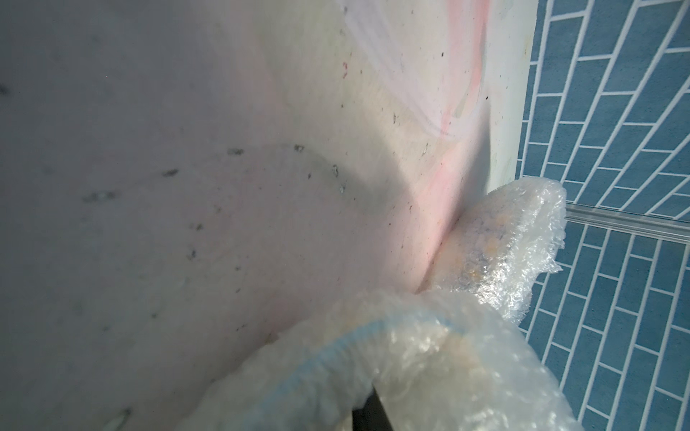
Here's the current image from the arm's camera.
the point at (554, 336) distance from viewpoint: 0.597 meters
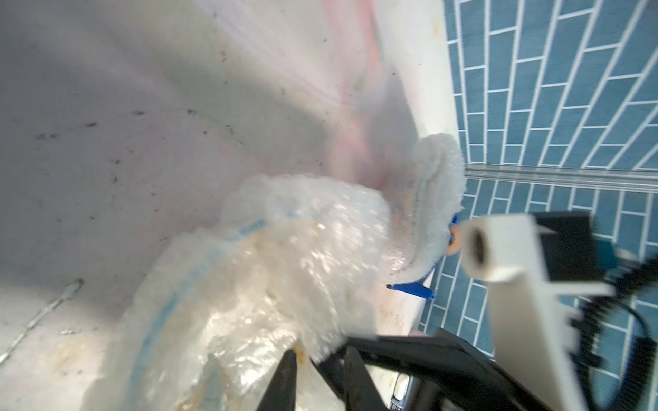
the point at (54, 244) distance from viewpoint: 0.083 meters
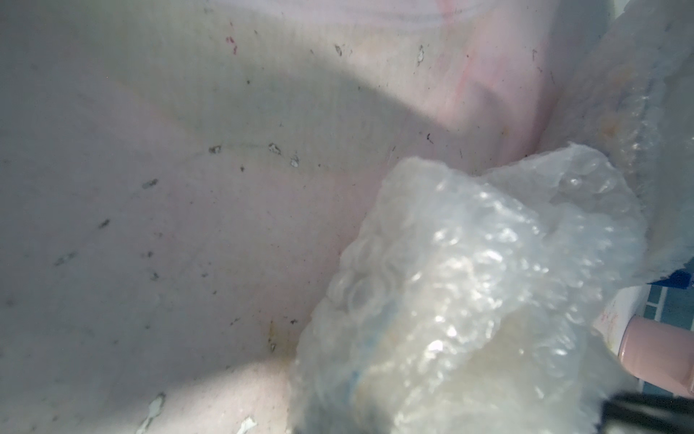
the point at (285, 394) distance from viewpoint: 0.111 meters
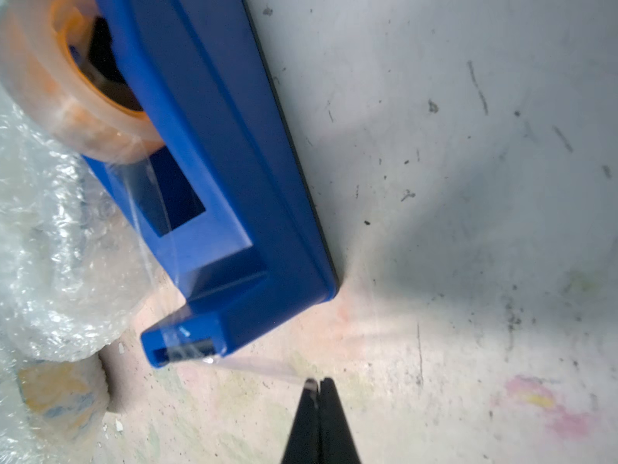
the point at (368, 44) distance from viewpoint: 0.110 meters
